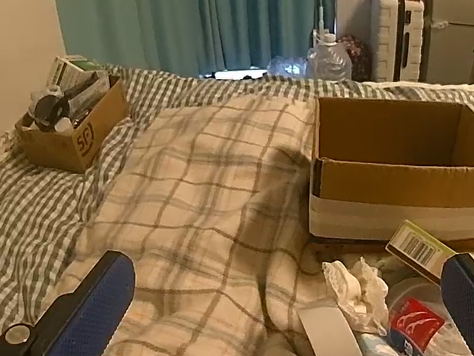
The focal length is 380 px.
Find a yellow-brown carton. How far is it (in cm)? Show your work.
Position in the image: (419, 250)
Endpoints: (410, 268), (431, 235)
Span in pixels = √((431 - 410)² + (268 - 235)²) = 39 px
True span ≈ 3.2 cm
Depth = focal length · true span / span in pixels = 380 · 3.2 / 39 = 31.2 cm
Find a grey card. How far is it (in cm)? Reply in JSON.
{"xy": [334, 347], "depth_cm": 23.5}
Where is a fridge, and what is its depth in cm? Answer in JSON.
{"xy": [459, 31], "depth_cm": 200.4}
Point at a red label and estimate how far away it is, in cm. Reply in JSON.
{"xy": [416, 326], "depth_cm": 24.9}
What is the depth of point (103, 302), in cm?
8.4
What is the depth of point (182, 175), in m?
0.49
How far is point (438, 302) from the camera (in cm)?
25.8
